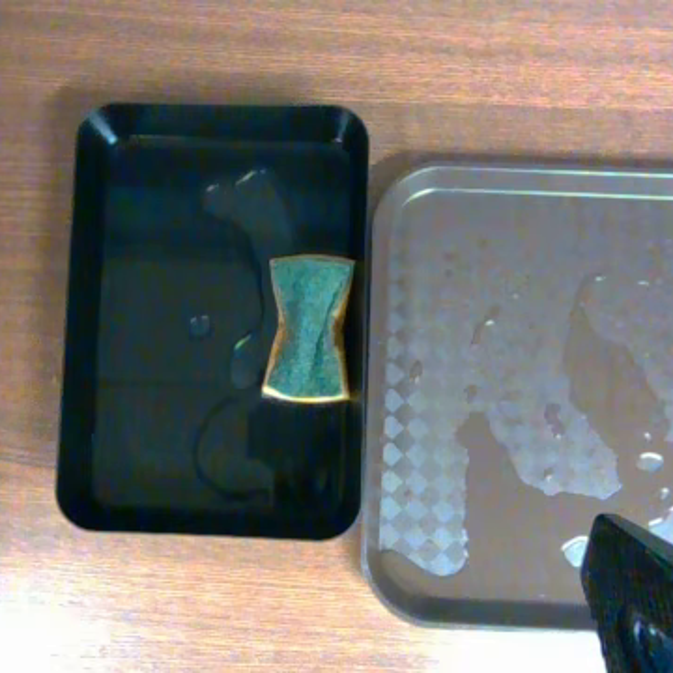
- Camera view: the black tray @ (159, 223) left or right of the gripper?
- left
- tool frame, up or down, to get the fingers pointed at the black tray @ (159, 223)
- down
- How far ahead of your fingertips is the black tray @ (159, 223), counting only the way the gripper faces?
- 0.343 m
